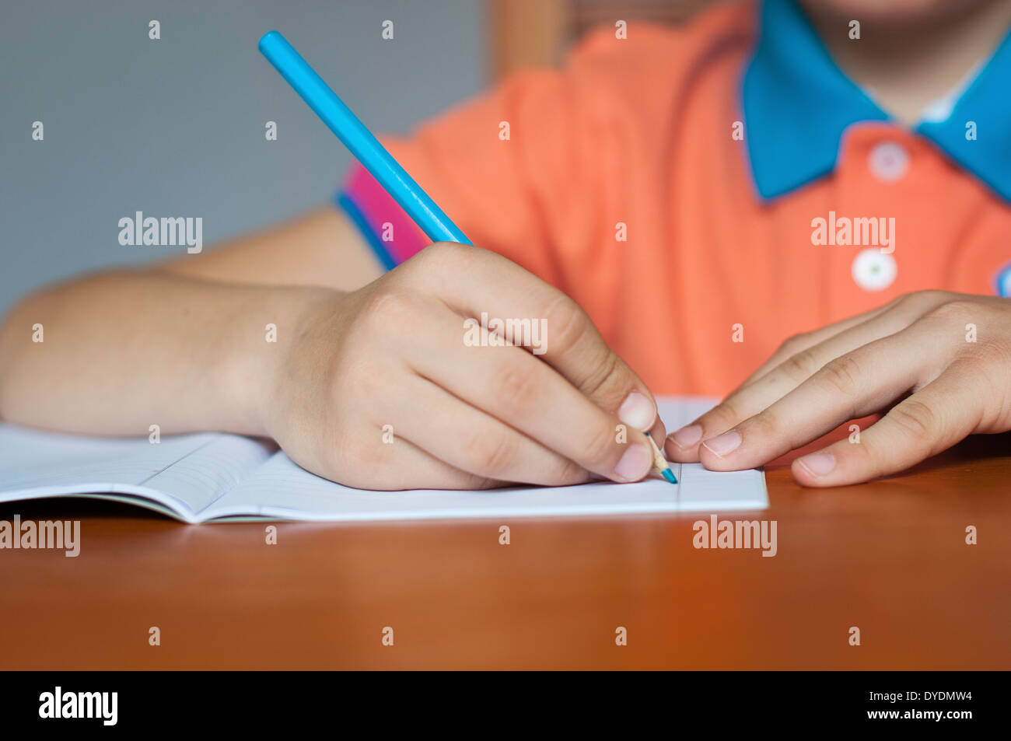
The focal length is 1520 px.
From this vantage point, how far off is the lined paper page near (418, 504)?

37.5 cm

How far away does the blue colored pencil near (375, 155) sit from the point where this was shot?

39.5 cm

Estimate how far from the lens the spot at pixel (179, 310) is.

46.6 cm

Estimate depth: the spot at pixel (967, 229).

53.9 cm

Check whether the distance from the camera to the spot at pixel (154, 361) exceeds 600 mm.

No

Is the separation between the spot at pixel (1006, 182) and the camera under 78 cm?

Yes

